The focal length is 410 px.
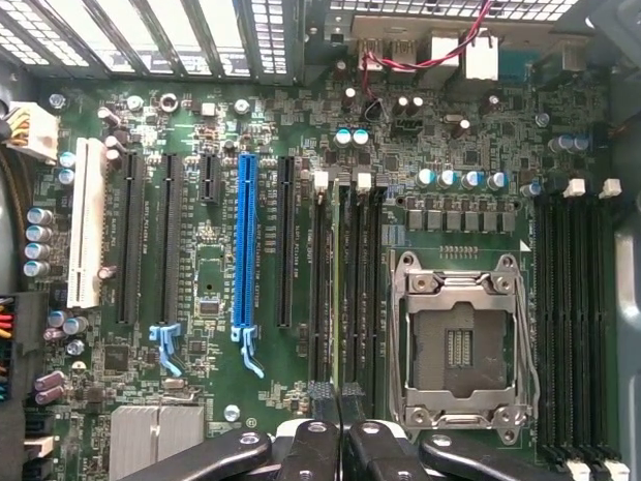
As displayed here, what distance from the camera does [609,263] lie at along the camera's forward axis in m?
0.232

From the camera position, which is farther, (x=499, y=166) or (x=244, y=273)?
(x=499, y=166)

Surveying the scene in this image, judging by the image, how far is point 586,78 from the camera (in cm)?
23.9

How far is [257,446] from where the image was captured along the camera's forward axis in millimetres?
85

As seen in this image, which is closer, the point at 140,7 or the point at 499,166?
the point at 140,7

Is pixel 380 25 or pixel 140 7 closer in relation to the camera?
pixel 140 7

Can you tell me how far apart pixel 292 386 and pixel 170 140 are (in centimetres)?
14.9

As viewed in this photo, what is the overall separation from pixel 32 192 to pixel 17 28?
0.080 meters

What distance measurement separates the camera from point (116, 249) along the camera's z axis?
0.215 metres

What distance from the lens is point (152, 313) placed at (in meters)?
0.215

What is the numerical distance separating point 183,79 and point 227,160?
52mm

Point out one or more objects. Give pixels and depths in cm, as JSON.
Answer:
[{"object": "empty processor socket", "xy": [461, 342], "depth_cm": 22.1}, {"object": "ram", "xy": [336, 291], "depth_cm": 21.8}]

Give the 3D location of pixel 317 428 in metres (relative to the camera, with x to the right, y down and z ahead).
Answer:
(-0.001, 0.046, 0.098)

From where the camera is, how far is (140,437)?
0.201 metres

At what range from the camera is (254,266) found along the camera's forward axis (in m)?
0.217

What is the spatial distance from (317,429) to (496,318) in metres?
0.158

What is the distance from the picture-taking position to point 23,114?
7.64 inches

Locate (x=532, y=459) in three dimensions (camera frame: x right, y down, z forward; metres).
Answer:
(0.116, 0.120, 0.221)
